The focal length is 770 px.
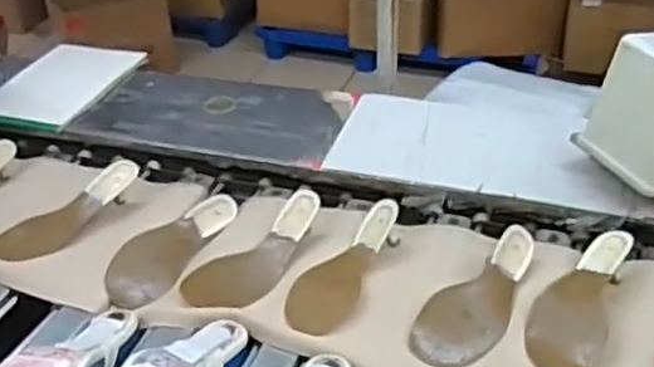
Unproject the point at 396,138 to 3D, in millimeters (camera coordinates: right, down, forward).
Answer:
(109, -70, 1213)

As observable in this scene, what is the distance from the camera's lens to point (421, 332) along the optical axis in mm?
888

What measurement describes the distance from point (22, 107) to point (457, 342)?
908mm

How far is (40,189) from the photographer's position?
122.0cm

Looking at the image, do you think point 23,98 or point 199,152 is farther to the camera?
point 23,98

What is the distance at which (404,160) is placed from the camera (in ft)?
3.80

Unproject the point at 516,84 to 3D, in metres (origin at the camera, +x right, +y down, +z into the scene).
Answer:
(0.405, -0.212, 1.669)

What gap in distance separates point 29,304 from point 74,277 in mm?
66

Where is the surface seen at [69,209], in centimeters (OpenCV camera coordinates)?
(-37.7, 3.8, 111.4)

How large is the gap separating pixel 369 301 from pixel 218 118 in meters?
0.50

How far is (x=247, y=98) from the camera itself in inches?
53.03

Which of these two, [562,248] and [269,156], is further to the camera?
[269,156]

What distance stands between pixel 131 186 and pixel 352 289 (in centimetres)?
42.4

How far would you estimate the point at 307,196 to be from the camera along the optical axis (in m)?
1.06

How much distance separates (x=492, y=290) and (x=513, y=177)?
0.718 ft

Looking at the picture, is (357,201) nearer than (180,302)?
No

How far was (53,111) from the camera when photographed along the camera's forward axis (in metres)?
1.36

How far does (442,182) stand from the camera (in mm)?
1110

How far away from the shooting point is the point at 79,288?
0.98 m

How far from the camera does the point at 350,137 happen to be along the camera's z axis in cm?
122.4

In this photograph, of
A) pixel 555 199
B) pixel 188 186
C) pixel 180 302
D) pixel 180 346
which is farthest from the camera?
pixel 188 186

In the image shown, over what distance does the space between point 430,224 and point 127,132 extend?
54.6cm

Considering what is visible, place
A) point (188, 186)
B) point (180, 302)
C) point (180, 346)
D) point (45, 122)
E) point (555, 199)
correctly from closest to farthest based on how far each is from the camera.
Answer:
point (180, 346), point (180, 302), point (555, 199), point (188, 186), point (45, 122)
